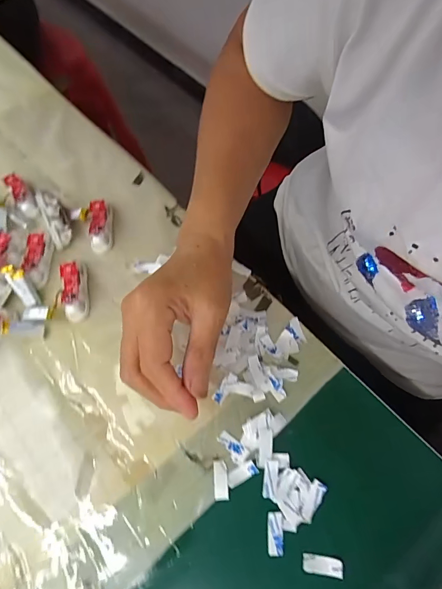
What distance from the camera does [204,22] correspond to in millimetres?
1125

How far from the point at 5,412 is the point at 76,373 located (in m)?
0.065

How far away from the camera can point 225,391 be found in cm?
31.7

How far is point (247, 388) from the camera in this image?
12.37 inches

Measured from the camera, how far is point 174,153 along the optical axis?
1.444 m

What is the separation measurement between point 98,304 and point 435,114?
0.305m

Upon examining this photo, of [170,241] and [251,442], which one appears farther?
[170,241]

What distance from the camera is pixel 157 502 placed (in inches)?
11.25

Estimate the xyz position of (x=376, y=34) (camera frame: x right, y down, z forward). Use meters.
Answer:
(0.085, -0.141, 0.201)

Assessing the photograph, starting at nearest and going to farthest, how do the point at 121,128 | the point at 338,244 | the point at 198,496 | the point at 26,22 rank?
the point at 198,496, the point at 338,244, the point at 26,22, the point at 121,128

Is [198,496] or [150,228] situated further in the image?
[150,228]

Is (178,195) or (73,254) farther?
(178,195)

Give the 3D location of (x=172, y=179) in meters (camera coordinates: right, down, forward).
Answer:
(-0.181, -0.437, 1.442)

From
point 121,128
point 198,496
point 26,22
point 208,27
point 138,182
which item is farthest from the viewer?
point 121,128

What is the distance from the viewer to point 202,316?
0.258 meters

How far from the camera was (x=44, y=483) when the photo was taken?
0.970 ft

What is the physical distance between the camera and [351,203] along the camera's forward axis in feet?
0.943

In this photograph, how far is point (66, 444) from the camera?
0.308 m

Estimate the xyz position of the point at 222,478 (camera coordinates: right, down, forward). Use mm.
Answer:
(2, 145, 288)

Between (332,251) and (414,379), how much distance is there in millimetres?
185

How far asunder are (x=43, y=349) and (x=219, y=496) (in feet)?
0.661

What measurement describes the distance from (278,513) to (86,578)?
14.3 cm
